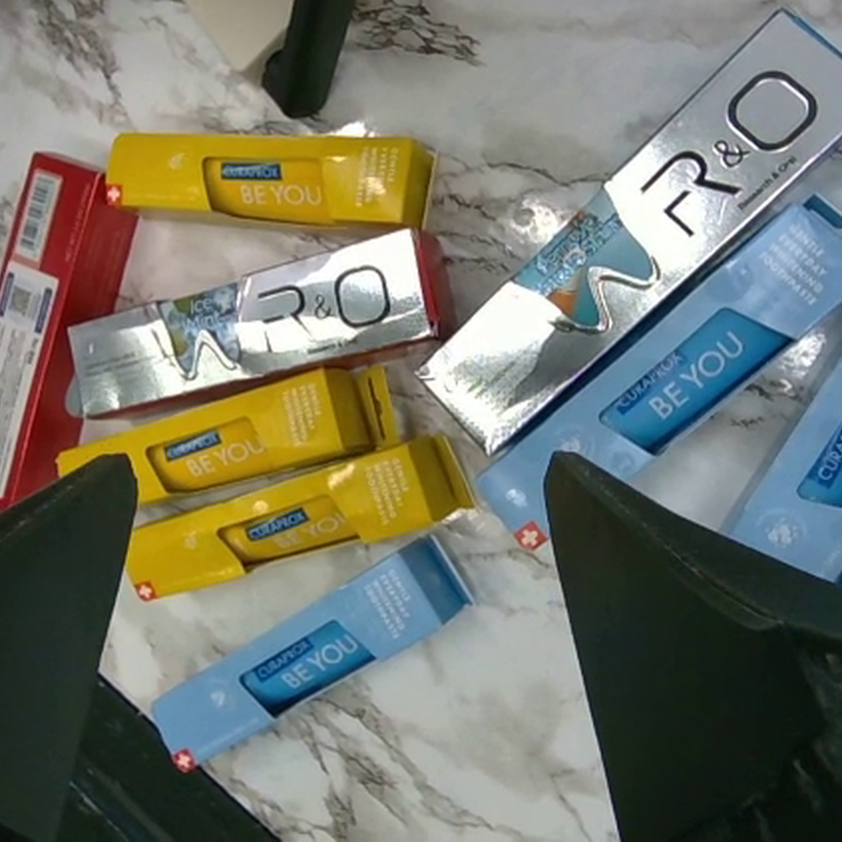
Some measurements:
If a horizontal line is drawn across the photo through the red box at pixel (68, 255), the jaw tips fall below it.
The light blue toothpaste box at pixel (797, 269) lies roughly 21 centimetres from the fingertips.
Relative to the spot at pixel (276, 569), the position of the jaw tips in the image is higher.
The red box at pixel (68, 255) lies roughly 29 centimetres from the fingertips.
